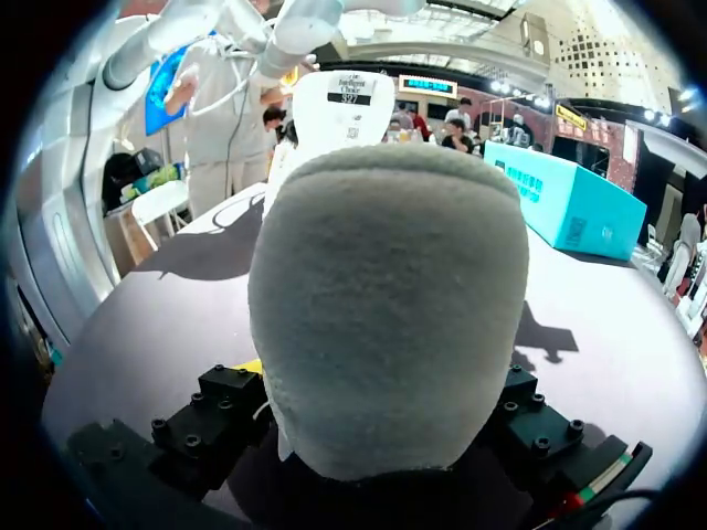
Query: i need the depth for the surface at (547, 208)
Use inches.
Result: 11.5 inches
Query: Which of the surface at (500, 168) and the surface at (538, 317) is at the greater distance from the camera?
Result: the surface at (500, 168)
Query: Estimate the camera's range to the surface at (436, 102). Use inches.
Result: 182.1 inches
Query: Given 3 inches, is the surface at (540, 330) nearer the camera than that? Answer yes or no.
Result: no
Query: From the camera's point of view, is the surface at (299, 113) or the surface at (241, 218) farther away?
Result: the surface at (241, 218)
